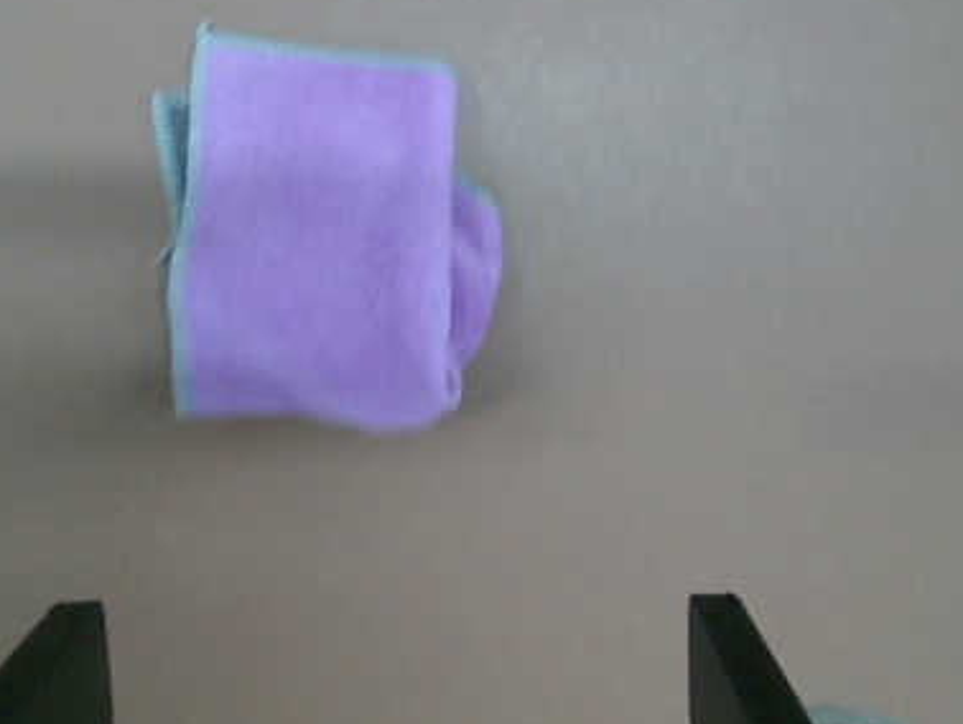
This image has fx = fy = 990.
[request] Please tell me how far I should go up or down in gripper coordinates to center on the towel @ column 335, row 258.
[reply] Up by 0.029 metres
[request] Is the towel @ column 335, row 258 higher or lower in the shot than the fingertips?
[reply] Higher
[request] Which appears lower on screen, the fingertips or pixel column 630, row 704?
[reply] Pixel column 630, row 704
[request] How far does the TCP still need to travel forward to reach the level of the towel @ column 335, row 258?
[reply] 0.244 metres
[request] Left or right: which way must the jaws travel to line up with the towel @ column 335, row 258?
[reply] Left
